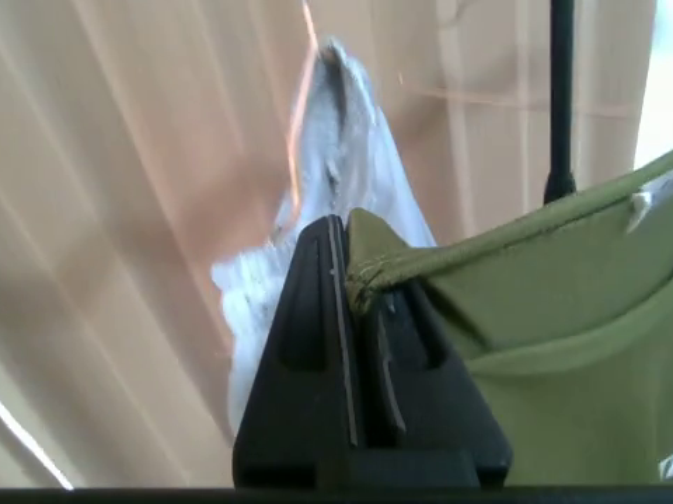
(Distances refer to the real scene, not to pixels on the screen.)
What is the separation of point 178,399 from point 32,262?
236 millimetres

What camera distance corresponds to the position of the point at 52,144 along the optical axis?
38.2 centimetres

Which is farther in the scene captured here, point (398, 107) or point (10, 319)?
point (398, 107)

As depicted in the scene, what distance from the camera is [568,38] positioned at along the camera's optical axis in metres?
0.43

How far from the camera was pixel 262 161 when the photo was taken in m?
0.51

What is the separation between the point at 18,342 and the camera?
418mm

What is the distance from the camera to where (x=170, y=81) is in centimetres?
42.3

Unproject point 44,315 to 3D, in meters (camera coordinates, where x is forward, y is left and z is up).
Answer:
(0.423, 0.288, -0.063)

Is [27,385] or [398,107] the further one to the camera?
[398,107]

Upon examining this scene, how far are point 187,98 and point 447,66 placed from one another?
0.37 m

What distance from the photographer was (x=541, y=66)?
73.4 centimetres

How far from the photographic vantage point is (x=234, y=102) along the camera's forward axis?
465 millimetres

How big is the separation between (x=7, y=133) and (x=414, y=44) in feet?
1.53

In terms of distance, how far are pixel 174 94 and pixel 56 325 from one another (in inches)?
10.17

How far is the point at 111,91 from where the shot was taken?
0.40m

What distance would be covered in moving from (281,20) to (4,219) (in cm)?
33.1

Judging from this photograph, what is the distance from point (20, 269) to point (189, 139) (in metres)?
0.20

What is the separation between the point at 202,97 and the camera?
0.44 m

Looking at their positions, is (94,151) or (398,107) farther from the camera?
(398,107)

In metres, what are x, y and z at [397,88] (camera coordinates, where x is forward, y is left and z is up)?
(0.595, -0.077, 0.213)

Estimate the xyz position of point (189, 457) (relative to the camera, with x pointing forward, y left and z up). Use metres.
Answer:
(0.578, 0.193, -0.269)
